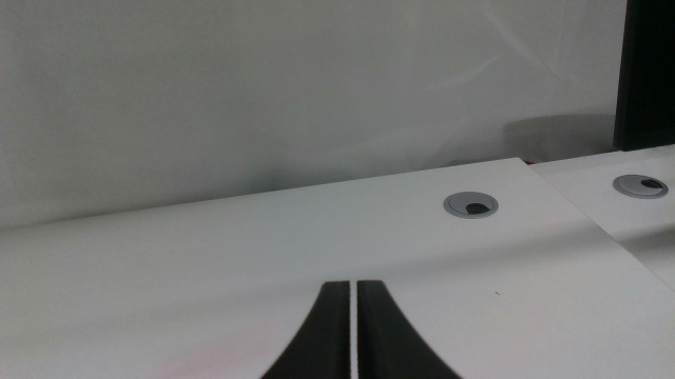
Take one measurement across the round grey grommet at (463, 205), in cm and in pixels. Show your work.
Actual size ≈ 5.7 cm
Opposite edges: (444, 205), (498, 205)
Size in the image = 498 - 444 = 54 px
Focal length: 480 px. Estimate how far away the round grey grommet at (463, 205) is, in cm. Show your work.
Distance = focal length × actual size / size in the image = 480 × 5.7 / 54 = 50.7 cm
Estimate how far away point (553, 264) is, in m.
0.42
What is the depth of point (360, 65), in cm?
56.5
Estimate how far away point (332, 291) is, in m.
0.11
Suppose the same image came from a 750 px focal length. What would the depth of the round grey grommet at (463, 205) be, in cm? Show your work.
Distance = focal length × actual size / size in the image = 750 × 5.7 / 54 = 79.2 cm
